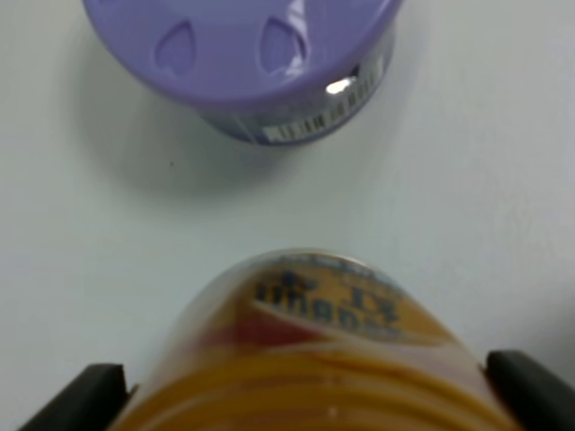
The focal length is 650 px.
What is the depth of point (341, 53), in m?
0.126
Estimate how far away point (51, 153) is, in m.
0.190
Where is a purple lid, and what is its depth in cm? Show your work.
Pixel: (218, 45)
Endpoints: (107, 46), (372, 46)
Apparent size = 372 - 107 = 265 px
True size ≈ 5.3 cm
Distance from the camera = focal length * true size / apparent size = 650 * 5.3 / 265 = 13.0 cm
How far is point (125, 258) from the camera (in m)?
0.180
